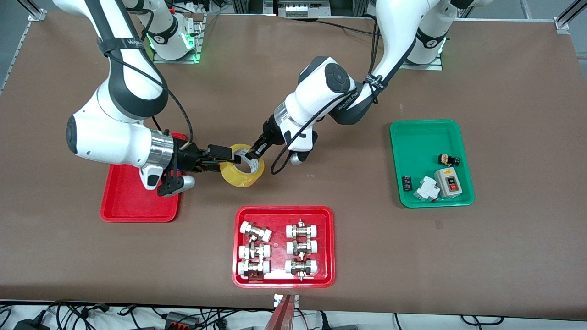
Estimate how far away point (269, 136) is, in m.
0.734
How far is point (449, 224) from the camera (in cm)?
104.6
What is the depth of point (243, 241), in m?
1.018
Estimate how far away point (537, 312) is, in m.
0.959
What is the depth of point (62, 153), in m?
1.138
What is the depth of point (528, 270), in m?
0.995
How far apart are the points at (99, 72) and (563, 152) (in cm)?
187.8
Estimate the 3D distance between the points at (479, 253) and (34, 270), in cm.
149.7
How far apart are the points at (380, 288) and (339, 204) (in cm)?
30.2
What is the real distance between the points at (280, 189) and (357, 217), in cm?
29.1
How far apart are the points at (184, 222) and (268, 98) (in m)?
0.572
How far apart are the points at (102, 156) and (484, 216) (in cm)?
115.9
